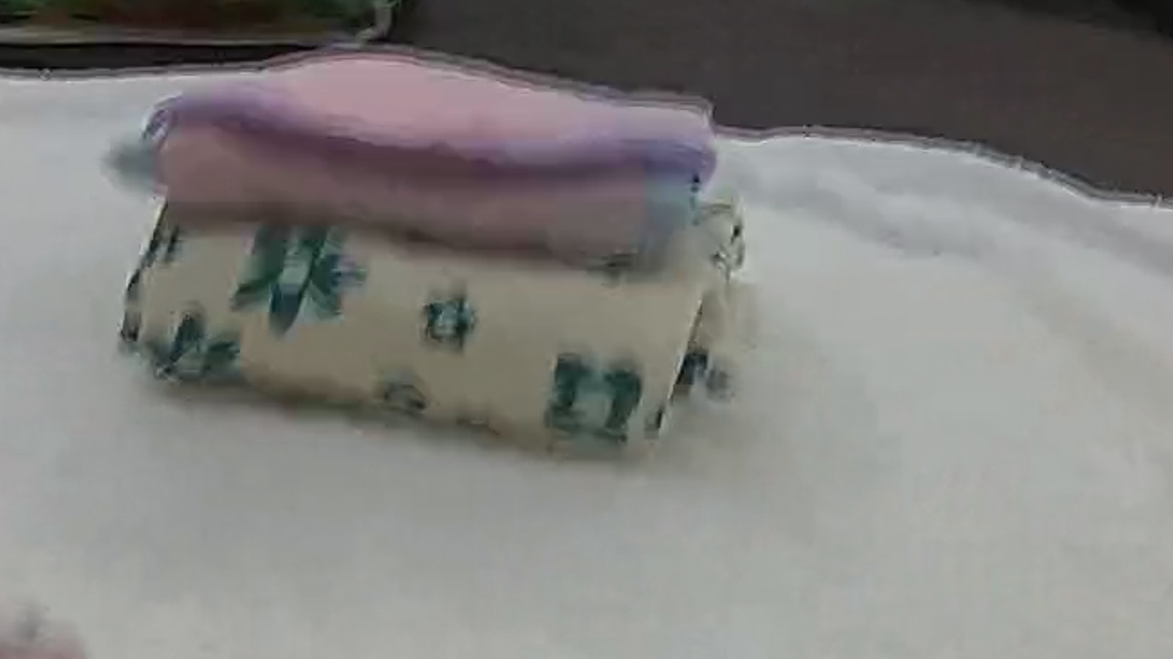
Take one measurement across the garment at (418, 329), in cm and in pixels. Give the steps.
True size ≈ 17.0 cm
Endpoints: (121, 333), (733, 325)
Apparent size = sqrt((733 - 121)^2 + (333 - 325)^2) = 612 px
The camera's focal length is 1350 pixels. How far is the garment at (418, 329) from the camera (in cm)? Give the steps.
Depth = focal length * true size / apparent size = 1350 * 17.0 / 612 = 37.5 cm
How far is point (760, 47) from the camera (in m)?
0.750
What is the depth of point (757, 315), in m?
0.435
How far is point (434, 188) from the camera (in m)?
0.339
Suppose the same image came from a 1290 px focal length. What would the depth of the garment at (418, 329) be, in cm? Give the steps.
Depth = focal length * true size / apparent size = 1290 * 17.0 / 612 = 35.8 cm
